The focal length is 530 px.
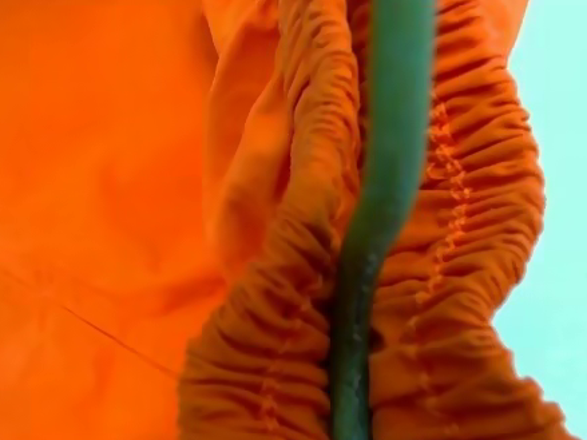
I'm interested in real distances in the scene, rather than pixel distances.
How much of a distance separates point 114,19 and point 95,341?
0.361 feet

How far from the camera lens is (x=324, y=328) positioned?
0.106 meters

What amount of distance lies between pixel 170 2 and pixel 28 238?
0.092m

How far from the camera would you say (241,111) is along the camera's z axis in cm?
14.7

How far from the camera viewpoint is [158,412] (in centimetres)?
15.3

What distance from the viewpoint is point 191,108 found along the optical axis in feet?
0.570

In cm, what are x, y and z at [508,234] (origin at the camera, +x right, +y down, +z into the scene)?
(4.4, 0.3, 10.7)

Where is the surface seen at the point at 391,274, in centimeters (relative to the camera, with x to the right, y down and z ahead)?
(2.0, 1.1, 10.8)

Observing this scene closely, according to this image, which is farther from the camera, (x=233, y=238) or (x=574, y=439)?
(x=233, y=238)

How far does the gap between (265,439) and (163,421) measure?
7.0 centimetres

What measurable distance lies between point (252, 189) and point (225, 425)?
5.6cm

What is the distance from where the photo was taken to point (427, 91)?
0.111 meters

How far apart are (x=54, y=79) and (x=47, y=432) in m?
0.117

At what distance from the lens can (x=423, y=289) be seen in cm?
10.4

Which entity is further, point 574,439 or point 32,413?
point 32,413

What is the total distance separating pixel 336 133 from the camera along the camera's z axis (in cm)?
11.0

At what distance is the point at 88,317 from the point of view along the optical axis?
0.512ft

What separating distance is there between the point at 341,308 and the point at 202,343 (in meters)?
0.029

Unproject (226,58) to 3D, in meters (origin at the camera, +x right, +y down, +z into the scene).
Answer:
(-0.019, -0.045, 0.146)

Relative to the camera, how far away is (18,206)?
170 mm

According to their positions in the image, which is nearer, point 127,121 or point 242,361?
point 242,361
